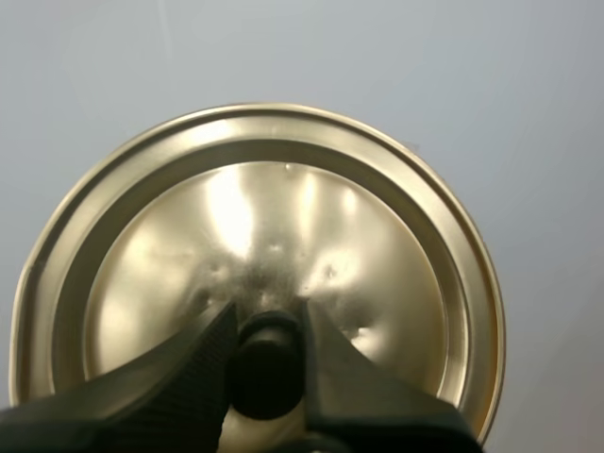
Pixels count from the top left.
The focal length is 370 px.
Ranking the knob at (x=266, y=362) and the surface at (x=486, y=139) by distance from the camera, which comes out farther? surface at (x=486, y=139)
How far away does the surface at (x=187, y=69) sit from the point where this was shot? Report lengths in m. Leave out the unit. 0.298
distance from camera to the surface at (x=510, y=207)? Report lengths in m. Leave out the unit. 0.361
How far is the surface at (x=176, y=39) from me, looking through this camera? Report lengths in m. Leave out the unit. 0.289
What's the distance from my viewpoint to the surface at (x=77, y=128)? Report lengths in m. Leave out the unit. 0.302
